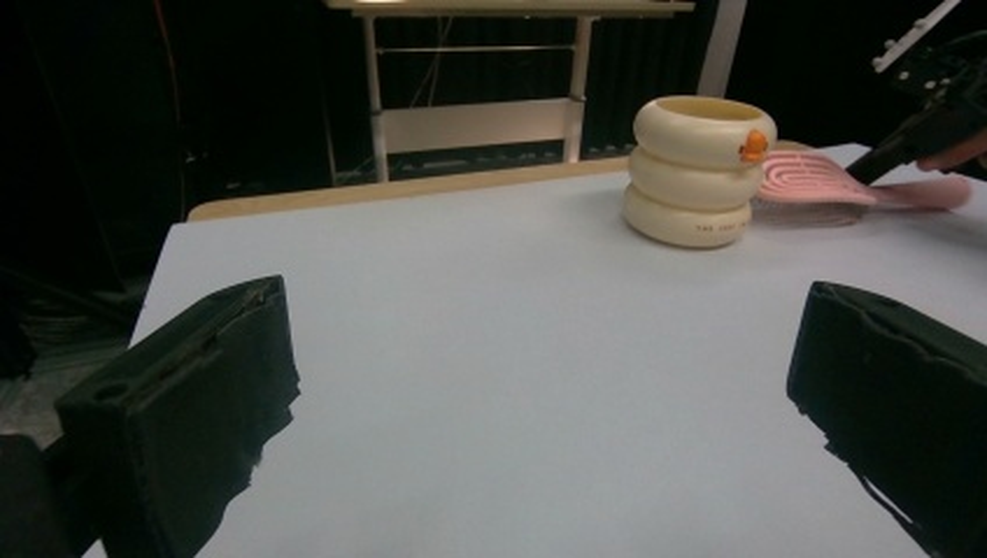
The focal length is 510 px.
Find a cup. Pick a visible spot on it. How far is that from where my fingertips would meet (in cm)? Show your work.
Where the fingertips would meet: pixel (536, 313), depth ≈ 11.4 cm
Cup: pixel (701, 170), depth ≈ 36.4 cm
Forward = object depth - fingertip depth = 36.4 - 11.4 = 25.0 cm
Right of the fingertips ≈ 14.1 cm
Down from the fingertips ≈ -8.6 cm
Total distance = √(forward² + right² + down²) = √(25.0² + 14.1² + (-8.6)²) = 30.0 cm
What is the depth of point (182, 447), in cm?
6.4
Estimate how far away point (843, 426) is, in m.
0.079
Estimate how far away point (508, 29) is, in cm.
198.5
